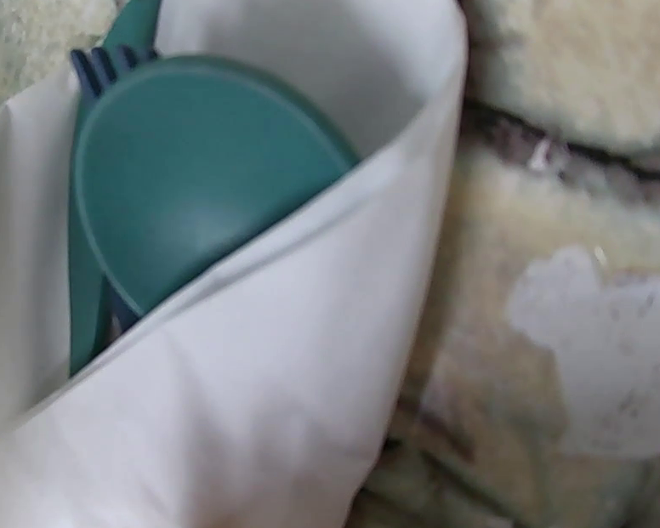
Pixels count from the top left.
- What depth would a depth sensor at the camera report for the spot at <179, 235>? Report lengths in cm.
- 6.6 cm.
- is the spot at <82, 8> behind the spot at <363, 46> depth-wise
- Yes.
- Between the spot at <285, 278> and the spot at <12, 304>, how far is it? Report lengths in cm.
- 5.3 cm.
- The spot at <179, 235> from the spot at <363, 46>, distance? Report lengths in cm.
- 3.2 cm.
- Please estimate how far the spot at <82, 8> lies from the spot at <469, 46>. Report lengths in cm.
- 7.6 cm.
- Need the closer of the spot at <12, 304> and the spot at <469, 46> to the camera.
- The spot at <469, 46>.
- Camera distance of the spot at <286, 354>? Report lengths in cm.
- 6.4 cm.
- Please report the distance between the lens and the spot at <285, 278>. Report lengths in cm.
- 6.1 cm.
